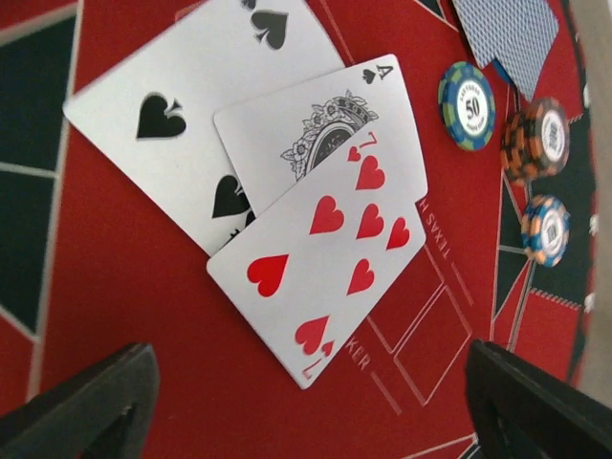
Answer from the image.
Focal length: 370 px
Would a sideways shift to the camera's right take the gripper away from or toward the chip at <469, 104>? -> Toward
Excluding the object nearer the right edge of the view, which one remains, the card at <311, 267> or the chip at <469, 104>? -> The card
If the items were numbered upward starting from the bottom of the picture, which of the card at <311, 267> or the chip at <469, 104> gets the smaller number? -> The card
